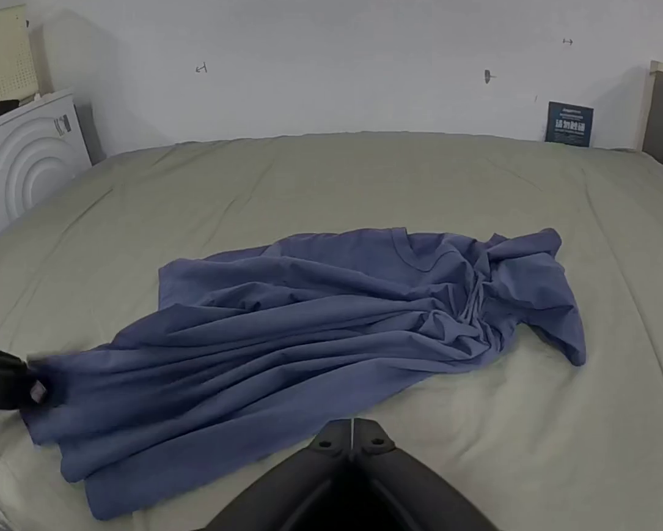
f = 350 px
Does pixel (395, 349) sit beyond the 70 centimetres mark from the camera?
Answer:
no
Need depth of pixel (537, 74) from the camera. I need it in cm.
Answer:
88.1 centimetres
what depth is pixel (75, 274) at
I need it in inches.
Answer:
19.4 inches
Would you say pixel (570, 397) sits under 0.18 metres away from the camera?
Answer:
no
